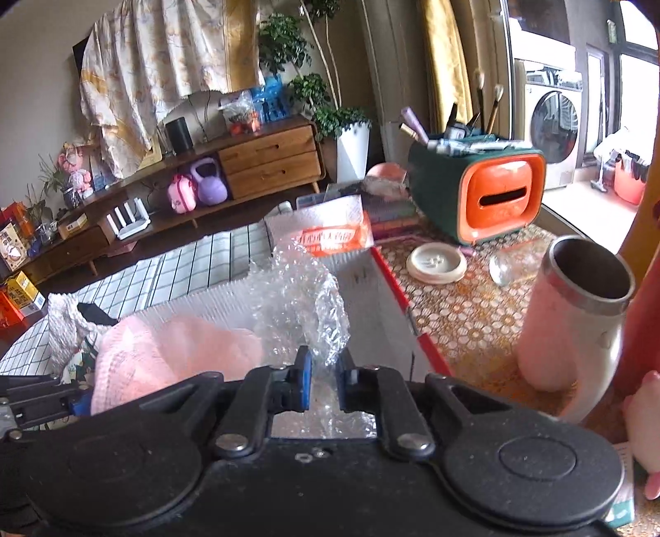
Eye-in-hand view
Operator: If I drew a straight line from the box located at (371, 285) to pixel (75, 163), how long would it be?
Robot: About 2.11 m
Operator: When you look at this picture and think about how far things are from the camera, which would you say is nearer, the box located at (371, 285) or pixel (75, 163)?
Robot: The box located at (371, 285)
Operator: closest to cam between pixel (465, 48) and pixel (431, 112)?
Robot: Pixel (465, 48)
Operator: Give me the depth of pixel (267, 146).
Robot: About 1.45 m
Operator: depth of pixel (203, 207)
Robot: About 1.60 m
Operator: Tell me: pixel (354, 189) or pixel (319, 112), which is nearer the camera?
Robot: Pixel (354, 189)
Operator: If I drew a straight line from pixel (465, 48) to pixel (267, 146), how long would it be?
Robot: About 1.13 m
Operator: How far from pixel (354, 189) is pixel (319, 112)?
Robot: About 1.21 m
